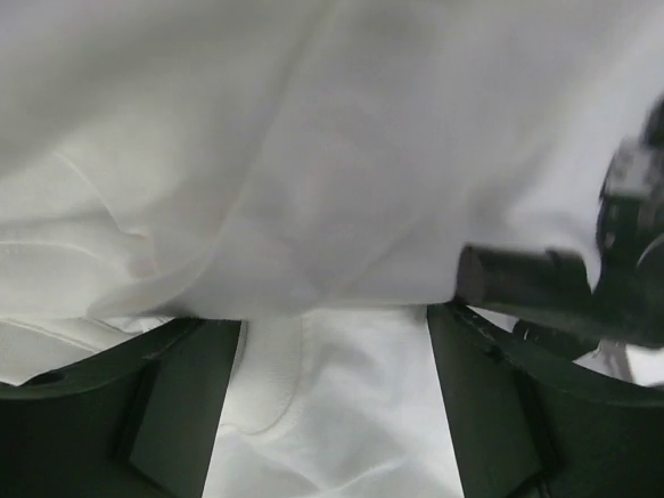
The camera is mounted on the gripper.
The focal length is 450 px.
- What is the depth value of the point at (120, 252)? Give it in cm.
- 12.6 centimetres.
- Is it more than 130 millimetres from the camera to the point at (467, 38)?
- No.
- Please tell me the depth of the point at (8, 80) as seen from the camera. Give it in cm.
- 10.5 centimetres.
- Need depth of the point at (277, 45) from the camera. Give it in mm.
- 106 millimetres.
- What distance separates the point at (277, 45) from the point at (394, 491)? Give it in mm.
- 168 millimetres.
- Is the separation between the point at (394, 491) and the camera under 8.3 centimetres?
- No.
